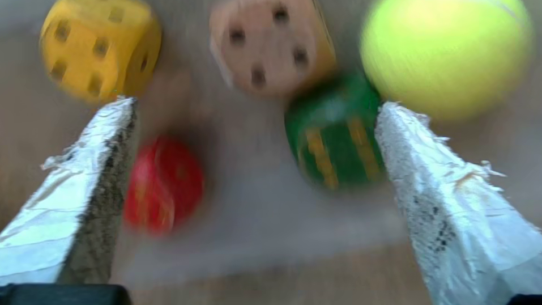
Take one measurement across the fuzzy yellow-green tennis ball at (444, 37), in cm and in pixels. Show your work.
Real span ≈ 7.4 cm
Endpoints: (372, 7), (523, 70)
Apparent span = √((523 − 372)² + (70 − 7)²) = 164 px
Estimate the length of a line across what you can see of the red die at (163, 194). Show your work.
Real span ≈ 6.4 cm
Endpoints: (153, 233), (178, 141)
Apparent span = √((178 − 153)² + (233 − 141)²) = 95 px
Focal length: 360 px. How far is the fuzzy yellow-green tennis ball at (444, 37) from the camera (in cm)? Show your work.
Depth = focal length × real span ÷ apparent span = 360 × 7.4 ÷ 164 = 16.2 cm
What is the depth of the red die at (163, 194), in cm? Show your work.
Depth = focal length × real span ÷ apparent span = 360 × 6.4 ÷ 95 = 24.3 cm
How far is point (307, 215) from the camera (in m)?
0.286
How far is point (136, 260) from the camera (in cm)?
36.1
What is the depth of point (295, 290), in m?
0.326
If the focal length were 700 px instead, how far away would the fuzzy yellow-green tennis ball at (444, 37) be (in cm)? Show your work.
Depth = focal length × real span ÷ apparent span = 700 × 7.4 ÷ 164 = 31.6 cm
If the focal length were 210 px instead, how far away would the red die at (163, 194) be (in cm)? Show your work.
Depth = focal length × real span ÷ apparent span = 210 × 6.4 ÷ 95 = 14.1 cm
